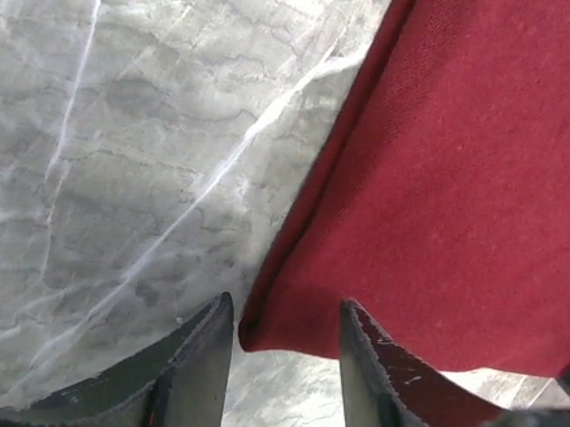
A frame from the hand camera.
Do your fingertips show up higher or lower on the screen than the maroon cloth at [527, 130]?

lower

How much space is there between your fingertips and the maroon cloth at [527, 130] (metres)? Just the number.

0.120

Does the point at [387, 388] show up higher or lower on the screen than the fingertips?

lower

